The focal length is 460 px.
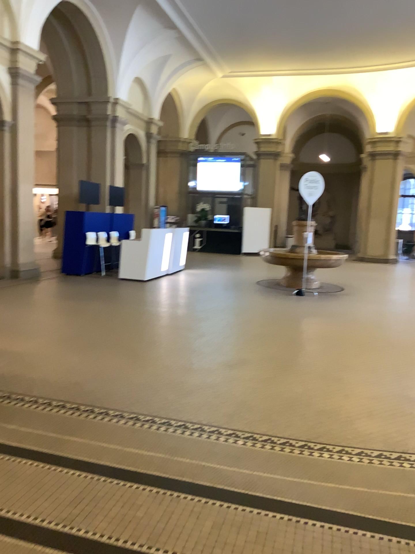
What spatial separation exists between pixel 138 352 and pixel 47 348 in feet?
3.07

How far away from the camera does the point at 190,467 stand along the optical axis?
278 cm

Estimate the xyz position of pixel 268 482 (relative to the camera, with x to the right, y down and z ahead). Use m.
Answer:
(0.35, 1.22, 2.66)

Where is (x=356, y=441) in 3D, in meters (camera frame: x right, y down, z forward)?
(1.04, 1.18, 3.20)

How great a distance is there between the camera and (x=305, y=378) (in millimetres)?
4395

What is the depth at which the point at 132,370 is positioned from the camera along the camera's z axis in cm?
441

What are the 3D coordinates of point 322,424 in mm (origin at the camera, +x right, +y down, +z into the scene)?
(867, 1150, 3459)

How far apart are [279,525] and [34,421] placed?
1.87 metres

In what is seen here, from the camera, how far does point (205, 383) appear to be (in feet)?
13.8

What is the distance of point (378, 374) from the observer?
459cm

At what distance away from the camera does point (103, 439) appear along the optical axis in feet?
10.1

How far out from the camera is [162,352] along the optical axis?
16.2ft

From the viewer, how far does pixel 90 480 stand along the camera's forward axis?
259cm

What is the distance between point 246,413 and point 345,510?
1.25 m

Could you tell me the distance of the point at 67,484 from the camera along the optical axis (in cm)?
254

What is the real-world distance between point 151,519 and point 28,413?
1.53 meters
